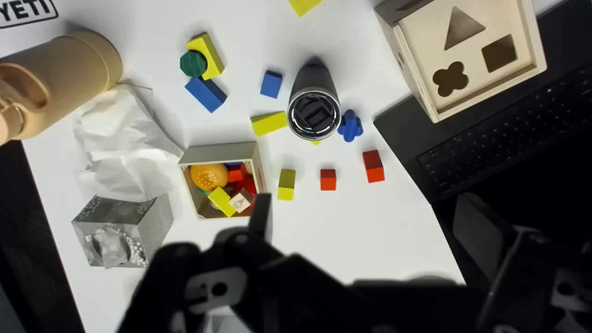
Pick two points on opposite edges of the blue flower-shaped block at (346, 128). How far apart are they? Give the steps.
Physical size ≈ 4.1 cm
Edge pixels: (340, 134), (359, 118)
Apparent size = √((359 - 340)² + (134 - 118)²) = 25 px
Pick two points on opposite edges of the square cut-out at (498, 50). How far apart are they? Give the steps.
Physical size ≈ 3.3 cm
Edge pixels: (493, 41), (505, 64)
Apparent size = √((505 - 493)² + (64 - 41)²) = 26 px
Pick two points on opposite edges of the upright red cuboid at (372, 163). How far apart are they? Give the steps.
Physical size ≈ 6.0 cm
Edge pixels: (370, 150), (377, 182)
Apparent size = √((377 - 370)² + (182 - 150)²) = 33 px
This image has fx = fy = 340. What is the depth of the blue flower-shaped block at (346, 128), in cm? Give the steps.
Distance = focal length · physical size / apparent size = 340 · 4.1 / 25 = 55.8 cm
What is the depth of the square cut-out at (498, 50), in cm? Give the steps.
Distance = focal length · physical size / apparent size = 340 · 3.3 / 26 = 43.2 cm
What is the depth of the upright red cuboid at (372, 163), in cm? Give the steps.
Distance = focal length · physical size / apparent size = 340 · 6.0 / 33 = 61.8 cm
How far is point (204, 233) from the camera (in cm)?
76.7
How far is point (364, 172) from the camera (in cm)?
65.6
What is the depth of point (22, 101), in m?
0.386
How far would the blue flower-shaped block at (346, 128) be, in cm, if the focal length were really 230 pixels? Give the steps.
Distance = focal length · physical size / apparent size = 230 · 4.1 / 25 = 37.7 cm
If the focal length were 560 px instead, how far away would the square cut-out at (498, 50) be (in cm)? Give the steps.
Distance = focal length · physical size / apparent size = 560 · 3.3 / 26 = 71.1 cm
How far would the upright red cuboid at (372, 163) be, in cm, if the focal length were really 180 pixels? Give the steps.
Distance = focal length · physical size / apparent size = 180 · 6.0 / 33 = 32.7 cm
